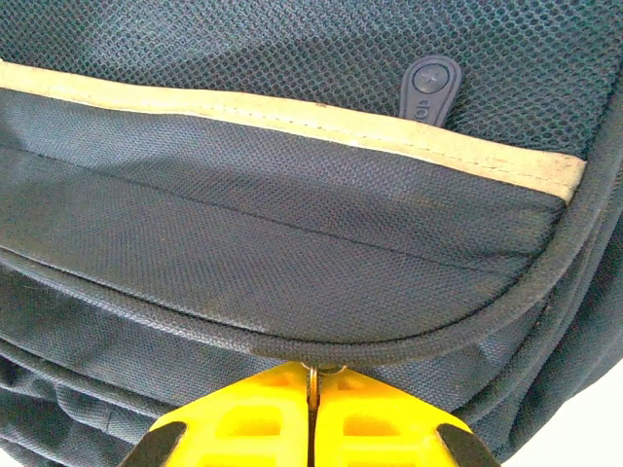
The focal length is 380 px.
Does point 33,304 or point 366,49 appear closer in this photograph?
point 366,49

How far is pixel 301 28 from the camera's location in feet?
0.333

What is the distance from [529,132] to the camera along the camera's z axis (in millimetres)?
89

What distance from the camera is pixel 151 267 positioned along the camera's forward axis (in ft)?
0.304

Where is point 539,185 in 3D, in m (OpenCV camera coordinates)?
(0.052, -0.012, 0.086)

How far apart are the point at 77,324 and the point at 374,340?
0.100m

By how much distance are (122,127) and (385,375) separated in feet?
0.334

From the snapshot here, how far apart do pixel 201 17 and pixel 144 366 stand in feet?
0.342

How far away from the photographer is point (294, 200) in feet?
0.327

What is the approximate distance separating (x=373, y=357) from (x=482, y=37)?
0.262 ft

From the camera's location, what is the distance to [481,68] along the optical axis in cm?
9.2

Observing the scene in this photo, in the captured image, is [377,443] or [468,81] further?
[468,81]

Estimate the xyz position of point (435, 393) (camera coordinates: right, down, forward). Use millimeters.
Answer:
(31, 39, 95)

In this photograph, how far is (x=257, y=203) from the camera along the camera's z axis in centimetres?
10.3

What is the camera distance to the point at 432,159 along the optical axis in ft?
0.298

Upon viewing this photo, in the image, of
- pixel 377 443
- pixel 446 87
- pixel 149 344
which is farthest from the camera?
pixel 149 344

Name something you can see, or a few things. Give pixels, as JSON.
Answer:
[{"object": "small metal zipper ring", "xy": [311, 374]}]

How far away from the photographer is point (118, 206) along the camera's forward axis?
0.350ft
